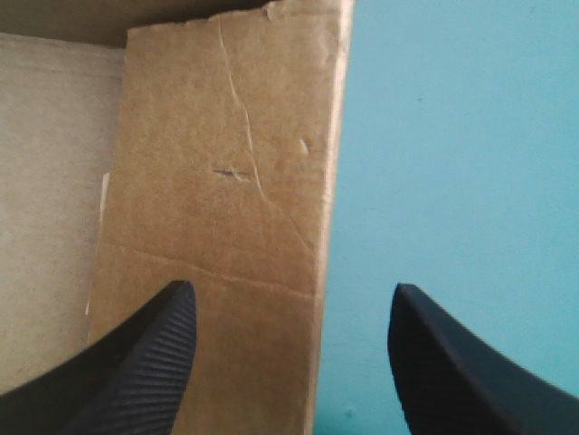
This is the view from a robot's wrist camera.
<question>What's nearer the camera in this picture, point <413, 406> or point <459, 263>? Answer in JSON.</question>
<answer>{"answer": "point <413, 406>"}</answer>
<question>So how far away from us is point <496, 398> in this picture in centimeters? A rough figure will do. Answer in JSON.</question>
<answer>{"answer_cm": 7}</answer>
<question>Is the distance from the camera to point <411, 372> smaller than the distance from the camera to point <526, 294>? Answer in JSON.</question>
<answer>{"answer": true}</answer>
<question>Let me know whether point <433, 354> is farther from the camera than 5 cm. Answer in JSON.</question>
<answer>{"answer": true}</answer>
